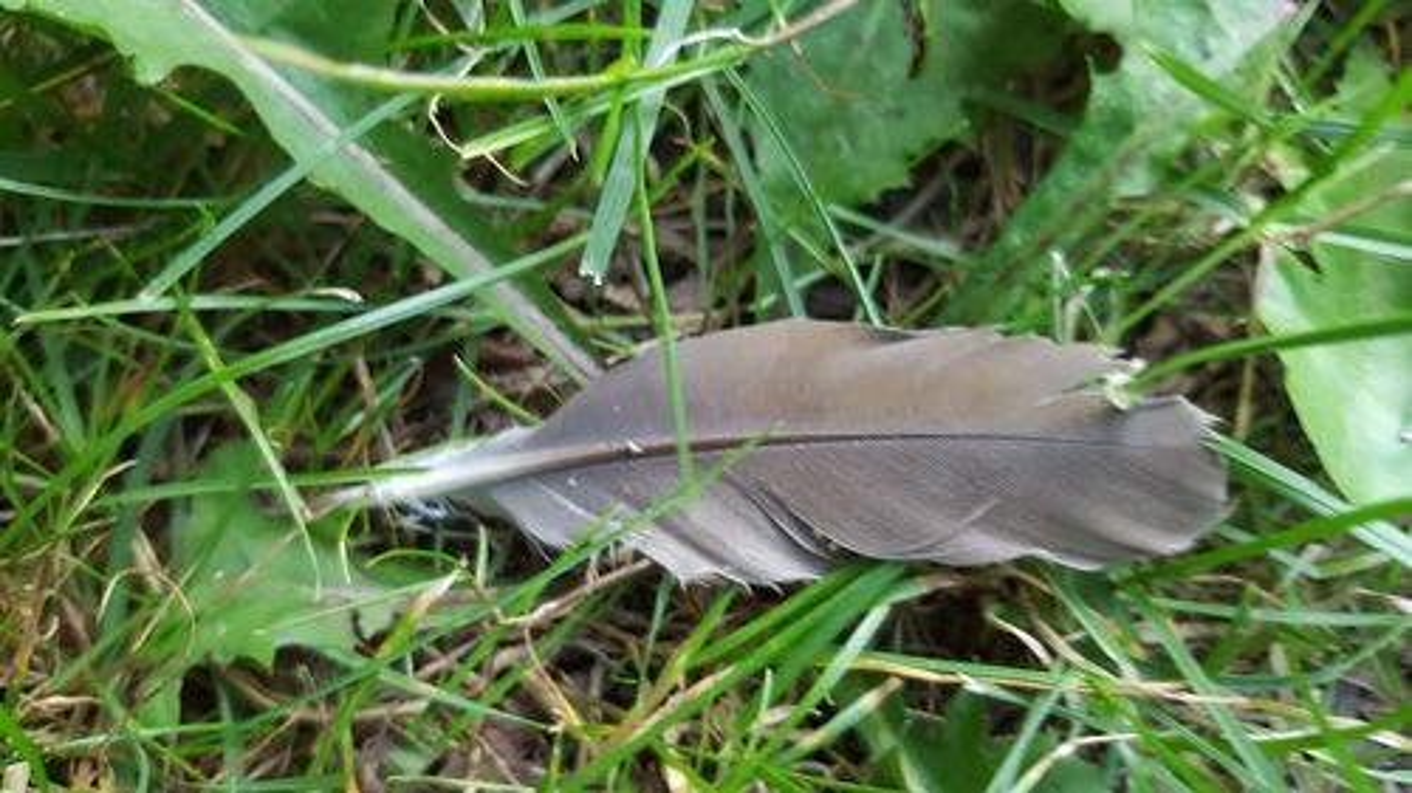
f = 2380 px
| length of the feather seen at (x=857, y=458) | 0.100 m |
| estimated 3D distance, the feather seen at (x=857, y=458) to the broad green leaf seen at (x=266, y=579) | 0.074 m |
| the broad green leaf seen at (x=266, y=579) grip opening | 0.025 m |
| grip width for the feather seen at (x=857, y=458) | 0.026 m |
